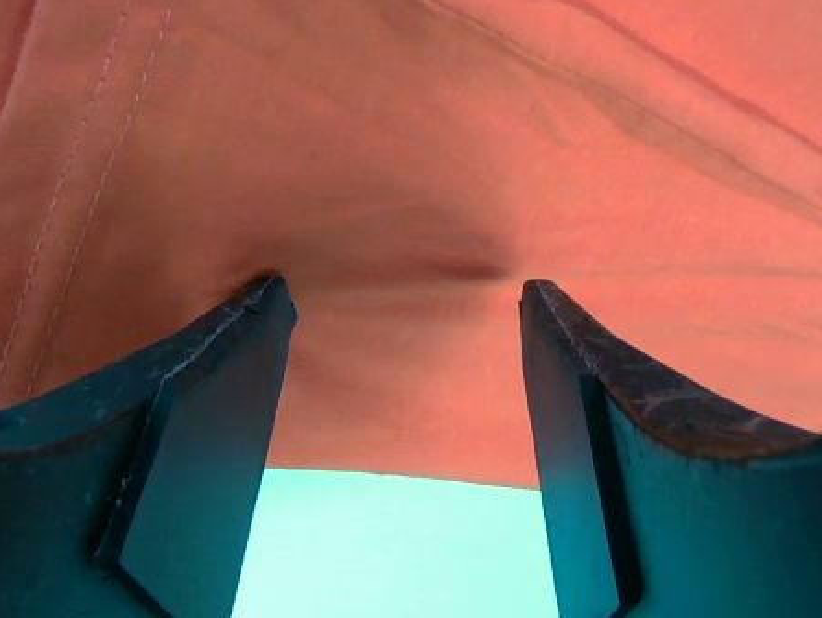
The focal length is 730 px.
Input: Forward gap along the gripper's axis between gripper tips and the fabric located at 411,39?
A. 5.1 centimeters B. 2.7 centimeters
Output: B.
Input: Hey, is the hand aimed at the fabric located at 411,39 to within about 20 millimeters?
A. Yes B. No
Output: B.
